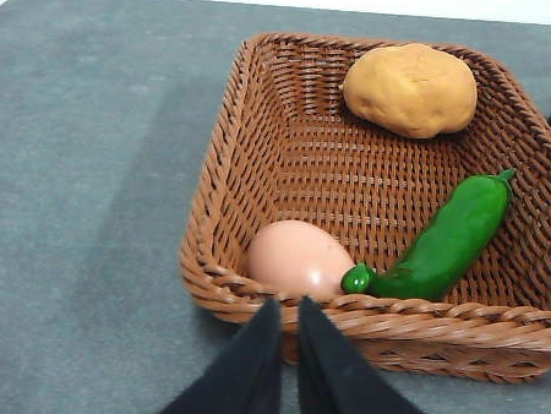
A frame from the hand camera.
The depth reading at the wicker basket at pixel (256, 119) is 0.35m.
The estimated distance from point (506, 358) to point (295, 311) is 0.10m.
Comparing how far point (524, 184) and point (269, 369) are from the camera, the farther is point (524, 184).
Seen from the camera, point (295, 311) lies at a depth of 0.20m.
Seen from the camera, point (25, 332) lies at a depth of 0.26m.
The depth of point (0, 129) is 0.41m.
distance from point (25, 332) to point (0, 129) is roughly 0.20m
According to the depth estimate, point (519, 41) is 0.65m from the camera.
